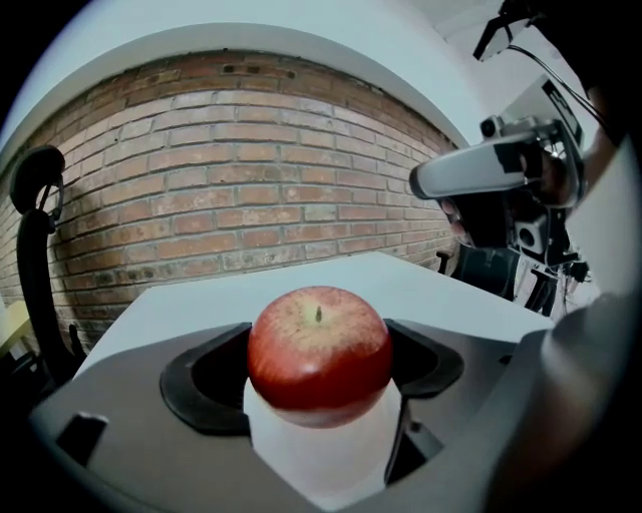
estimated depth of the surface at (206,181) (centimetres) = 30.0
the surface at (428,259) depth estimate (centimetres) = 82.9
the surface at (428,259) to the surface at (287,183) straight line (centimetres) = 90.9
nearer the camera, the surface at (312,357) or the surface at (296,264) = surface at (312,357)
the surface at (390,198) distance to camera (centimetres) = 56.5
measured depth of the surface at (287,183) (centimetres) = 39.0
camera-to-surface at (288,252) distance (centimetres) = 44.0
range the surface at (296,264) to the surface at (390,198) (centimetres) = 45.4
